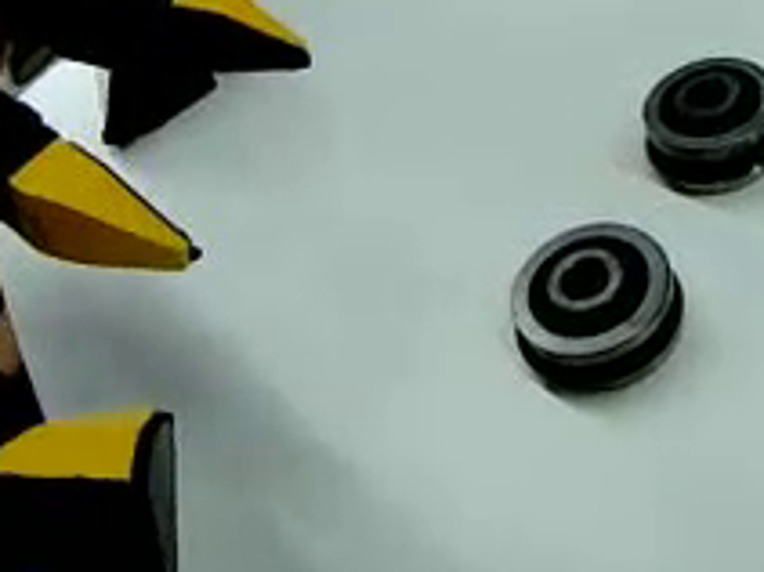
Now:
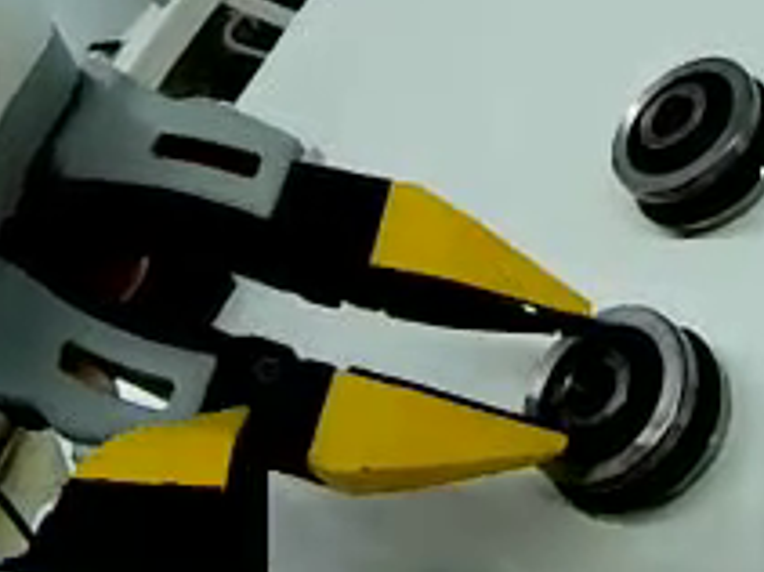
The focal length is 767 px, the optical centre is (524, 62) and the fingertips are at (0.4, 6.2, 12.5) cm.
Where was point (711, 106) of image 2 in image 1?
[741, 99]
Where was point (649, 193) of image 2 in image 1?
[665, 145]
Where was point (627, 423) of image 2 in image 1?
[601, 318]
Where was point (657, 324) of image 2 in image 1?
[653, 251]
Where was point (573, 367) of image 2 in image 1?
[575, 257]
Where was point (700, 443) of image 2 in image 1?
[651, 354]
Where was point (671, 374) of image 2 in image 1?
[652, 295]
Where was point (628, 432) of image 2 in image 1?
[598, 325]
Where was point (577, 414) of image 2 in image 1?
[564, 295]
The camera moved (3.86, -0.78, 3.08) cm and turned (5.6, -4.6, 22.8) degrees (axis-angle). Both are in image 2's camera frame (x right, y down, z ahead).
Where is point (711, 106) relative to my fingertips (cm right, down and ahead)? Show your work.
In image 1: (741, 99)
Lens distortion: small
Corrected for the turn = (741, 99) rotated by (-5.6, 4.6, -22.8) degrees = (821, 72)
Shift in x = 821 - 711 = 110 px
Pixels from centre = 821 - 524 = 297 px
Depth = (focal length * move right - pixels from centre * move ahead) / shift = (767 * 3.86 - 297 * 3.08) / 110 = (2960.62 - 914.76) / 110 = 2045.86 / 110 = 18.6 cm
Right of the camera = (x - centre x) * depth / focal length = (711 - 524) * 18.6 / 767 = 4.5 cm
Down from the camera = (y - centre y) * depth / focal length = (106 - 62) * 18.6 / 767 = 1.1 cm
Offset = (right, down, depth) - fingertips = (4.5, 1.1, 18.6) - (0.4, 6.2, 12.5) = (4.1, -5.1, 6.1) cm
Between the fingers? no
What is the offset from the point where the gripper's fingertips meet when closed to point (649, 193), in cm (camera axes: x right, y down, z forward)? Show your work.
In image 1: (665, 145)
Lens distortion: small
Corrected for the turn = (665, 145) rotated by (-5.6, 4.6, -22.8) degrees = (767, 146)
Shift in x = 767 - 649 = 118 px
Pixels from centre = 767 - 524 = 243 px
Depth = (focal length * move right - pixels from centre * move ahead) / shift = (767 * 3.86 - 243 * 3.08) / 118 = (2960.62 - 748.44) / 118 = 2212.18 / 118 = 18.7 cm
Right of the camera = (x - centre x) * depth / focal length = (649 - 524) * 18.7 / 767 = 3.0 cm
Down from the camera = (y - centre y) * depth / focal length = (193 - 62) * 18.7 / 767 = 3.2 cm
Offset = (right, down, depth) - fingertips = (3.0, 3.2, 18.7) - (0.4, 6.2, 12.5) = (2.6, -3.0, 6.2) cm
Between the fingers? no
